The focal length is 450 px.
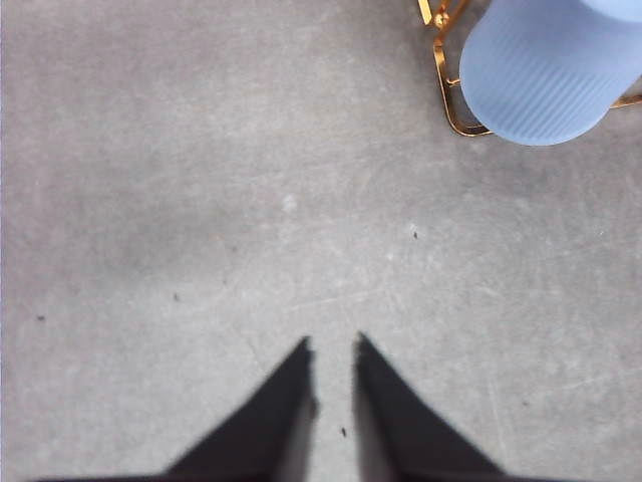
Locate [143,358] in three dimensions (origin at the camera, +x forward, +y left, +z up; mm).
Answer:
(259, 107, -67)

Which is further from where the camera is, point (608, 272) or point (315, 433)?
point (608, 272)

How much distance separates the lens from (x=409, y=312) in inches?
10.96

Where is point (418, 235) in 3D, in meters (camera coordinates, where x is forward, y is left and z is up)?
(0.284, -0.053, 0.003)

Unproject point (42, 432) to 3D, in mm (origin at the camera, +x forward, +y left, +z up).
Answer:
(249, 159, -105)

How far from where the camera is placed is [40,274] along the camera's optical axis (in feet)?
0.841

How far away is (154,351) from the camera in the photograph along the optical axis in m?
0.260

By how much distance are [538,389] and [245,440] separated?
25.6 cm

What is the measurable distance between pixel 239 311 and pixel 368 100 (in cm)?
15.2

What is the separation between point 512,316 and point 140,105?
0.849 feet

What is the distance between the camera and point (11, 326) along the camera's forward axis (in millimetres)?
252

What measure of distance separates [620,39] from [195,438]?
27.8cm

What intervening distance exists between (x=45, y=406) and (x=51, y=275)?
71 mm

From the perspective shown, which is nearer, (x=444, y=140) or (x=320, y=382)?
(x=320, y=382)

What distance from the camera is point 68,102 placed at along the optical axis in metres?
0.266

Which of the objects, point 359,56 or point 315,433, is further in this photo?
point 359,56

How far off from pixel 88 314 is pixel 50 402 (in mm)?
51

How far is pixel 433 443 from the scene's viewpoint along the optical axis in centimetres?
7.7

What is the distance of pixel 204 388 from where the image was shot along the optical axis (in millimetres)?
261

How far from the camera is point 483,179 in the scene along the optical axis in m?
0.291

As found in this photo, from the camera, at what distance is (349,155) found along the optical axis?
28.3 cm
